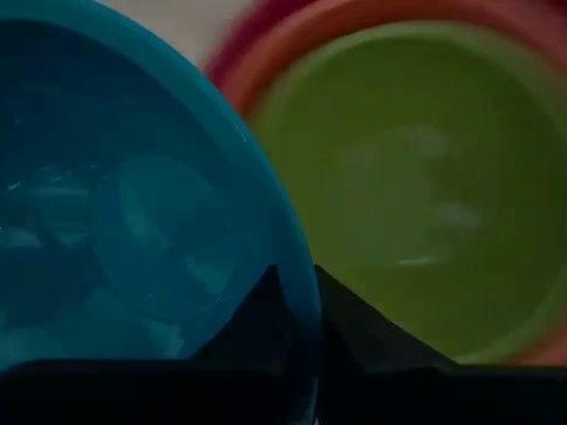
viewer distance to pixel (x=328, y=286)	91mm
pixel (x=484, y=187) observed depth	232mm
distance camera to the lime green bowl @ (x=429, y=177)	234mm
distance camera to pixel (x=124, y=280)	138mm
proximity winner pixel (x=436, y=87) vs pixel (x=34, y=47)	pixel (x=34, y=47)
pixel (x=365, y=43) ↔ the lime green bowl @ (x=429, y=177) distance	86mm
nearer to lens (pixel (x=14, y=248) / pixel (x=365, y=43))	pixel (x=14, y=248)
